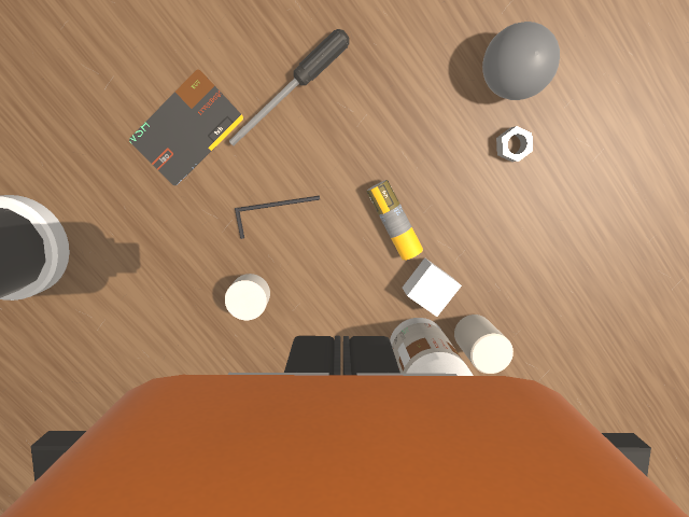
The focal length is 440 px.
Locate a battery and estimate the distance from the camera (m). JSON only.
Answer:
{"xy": [394, 220], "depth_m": 0.380}

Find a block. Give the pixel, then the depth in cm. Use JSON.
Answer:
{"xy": [431, 287], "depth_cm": 38.7}

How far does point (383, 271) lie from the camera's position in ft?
1.348

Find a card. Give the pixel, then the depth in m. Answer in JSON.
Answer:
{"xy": [186, 127], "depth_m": 0.378}

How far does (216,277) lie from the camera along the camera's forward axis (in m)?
0.406

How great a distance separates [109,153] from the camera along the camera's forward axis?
38.1 centimetres

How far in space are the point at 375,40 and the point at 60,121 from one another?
0.896 ft

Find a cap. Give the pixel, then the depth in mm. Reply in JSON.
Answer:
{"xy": [248, 296], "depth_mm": 385}

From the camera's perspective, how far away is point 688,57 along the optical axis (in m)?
0.382

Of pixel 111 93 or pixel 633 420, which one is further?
pixel 633 420

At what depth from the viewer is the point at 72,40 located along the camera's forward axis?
14.26 inches

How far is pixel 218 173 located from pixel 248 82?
0.081 metres

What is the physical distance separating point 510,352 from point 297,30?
0.323m

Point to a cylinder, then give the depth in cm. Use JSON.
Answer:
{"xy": [483, 344], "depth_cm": 37.3}

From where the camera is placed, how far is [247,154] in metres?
0.385

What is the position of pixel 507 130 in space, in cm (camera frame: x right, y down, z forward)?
(14.1, -11.0, 38.4)

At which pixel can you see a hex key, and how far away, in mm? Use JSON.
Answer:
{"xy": [267, 206], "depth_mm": 392}

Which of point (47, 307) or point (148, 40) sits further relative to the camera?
point (47, 307)

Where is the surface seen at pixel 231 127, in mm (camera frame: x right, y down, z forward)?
(-96, -112, 380)

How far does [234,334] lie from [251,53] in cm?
24.8

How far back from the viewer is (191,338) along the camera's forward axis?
41.7 cm

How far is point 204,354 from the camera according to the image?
1.381 feet

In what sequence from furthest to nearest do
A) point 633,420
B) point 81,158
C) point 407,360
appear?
1. point 633,420
2. point 81,158
3. point 407,360
